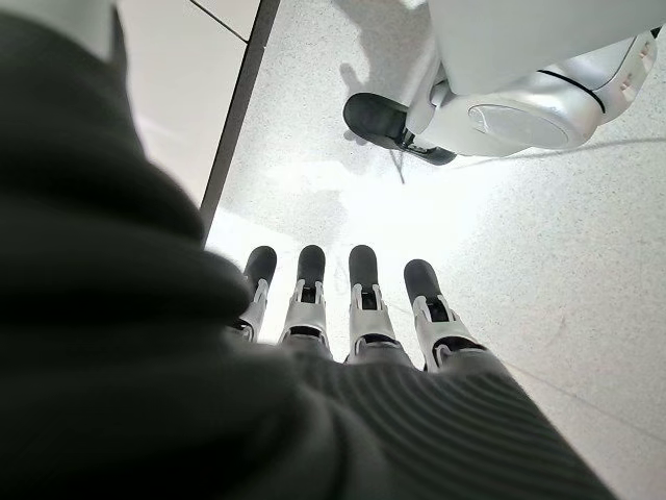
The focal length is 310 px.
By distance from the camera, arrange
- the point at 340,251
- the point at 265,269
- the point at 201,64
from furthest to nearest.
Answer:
the point at 340,251, the point at 201,64, the point at 265,269

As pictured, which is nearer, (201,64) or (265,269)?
(265,269)

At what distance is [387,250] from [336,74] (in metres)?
0.264

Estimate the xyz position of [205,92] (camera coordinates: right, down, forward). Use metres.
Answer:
(-0.122, -0.197, 0.374)

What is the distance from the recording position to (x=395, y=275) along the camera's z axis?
487 mm

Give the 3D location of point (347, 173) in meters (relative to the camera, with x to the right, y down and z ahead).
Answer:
(0.061, -0.121, 0.459)

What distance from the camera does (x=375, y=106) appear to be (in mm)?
412

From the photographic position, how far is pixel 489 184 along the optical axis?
0.425 m

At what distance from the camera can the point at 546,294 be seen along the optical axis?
0.469m

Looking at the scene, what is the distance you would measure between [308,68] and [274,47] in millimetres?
56

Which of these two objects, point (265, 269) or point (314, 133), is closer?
point (265, 269)

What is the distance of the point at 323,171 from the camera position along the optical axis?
465 millimetres

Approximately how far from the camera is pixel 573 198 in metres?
0.426

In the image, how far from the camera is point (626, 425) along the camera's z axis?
1.681 ft

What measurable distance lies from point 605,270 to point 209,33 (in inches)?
24.63

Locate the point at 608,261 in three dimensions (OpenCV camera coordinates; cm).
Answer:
(44.8, 1.1, 44.8)

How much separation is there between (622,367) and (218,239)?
701mm

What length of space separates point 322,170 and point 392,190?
0.109m

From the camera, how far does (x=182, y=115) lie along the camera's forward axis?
1.170 feet

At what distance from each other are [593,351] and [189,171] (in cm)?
67.7

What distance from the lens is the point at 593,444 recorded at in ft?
1.720

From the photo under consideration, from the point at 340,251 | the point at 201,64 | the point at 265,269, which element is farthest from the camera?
the point at 340,251
